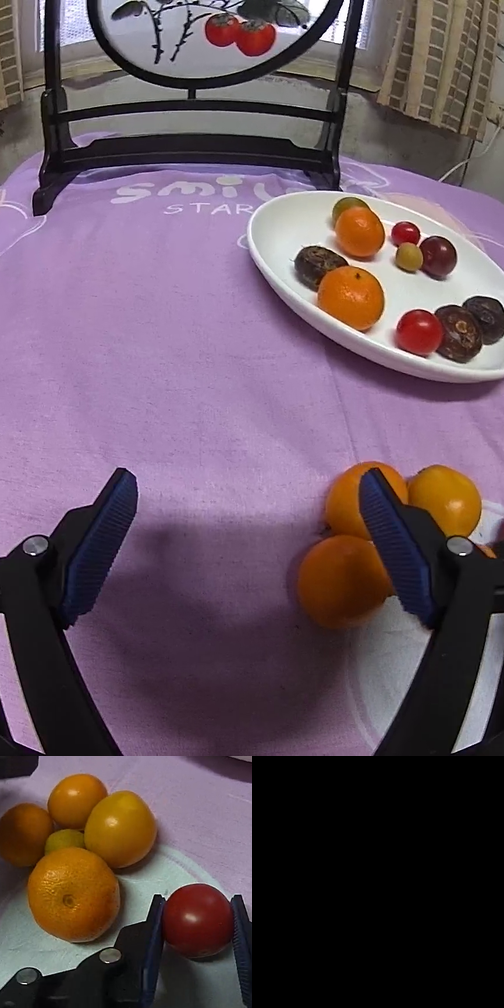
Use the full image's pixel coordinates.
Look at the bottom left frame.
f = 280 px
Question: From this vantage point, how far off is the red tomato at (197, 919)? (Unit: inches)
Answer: about 4.1 inches

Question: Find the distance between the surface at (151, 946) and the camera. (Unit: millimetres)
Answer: about 92 millimetres

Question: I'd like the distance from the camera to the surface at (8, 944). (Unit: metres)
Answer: about 0.150 metres

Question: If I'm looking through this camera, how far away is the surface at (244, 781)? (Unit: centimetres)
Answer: about 15.9 centimetres

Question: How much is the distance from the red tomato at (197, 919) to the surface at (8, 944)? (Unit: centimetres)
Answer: about 10.9 centimetres

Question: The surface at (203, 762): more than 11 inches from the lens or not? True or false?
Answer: false

